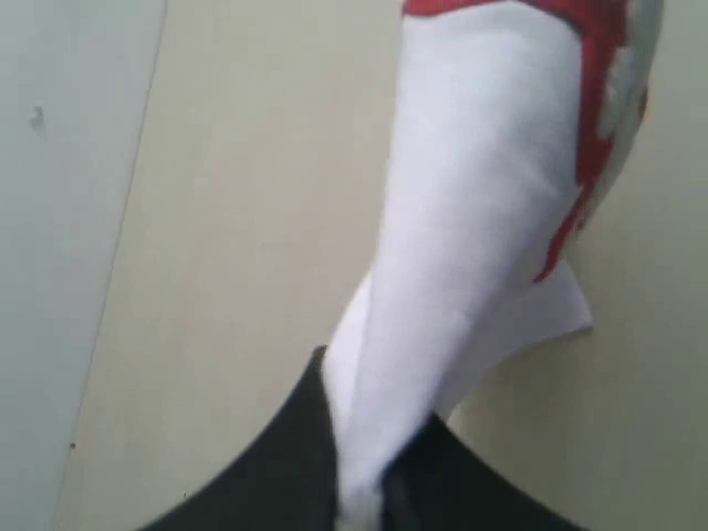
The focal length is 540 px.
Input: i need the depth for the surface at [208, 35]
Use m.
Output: 0.634 m.
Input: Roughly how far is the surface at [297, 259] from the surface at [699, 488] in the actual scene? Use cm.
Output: 36.5 cm.
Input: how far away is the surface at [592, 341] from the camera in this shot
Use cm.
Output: 39.4 cm.
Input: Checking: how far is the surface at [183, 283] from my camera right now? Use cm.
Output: 62.5 cm.
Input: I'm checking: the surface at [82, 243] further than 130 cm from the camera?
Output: No.
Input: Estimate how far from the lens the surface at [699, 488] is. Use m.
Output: 0.353 m.
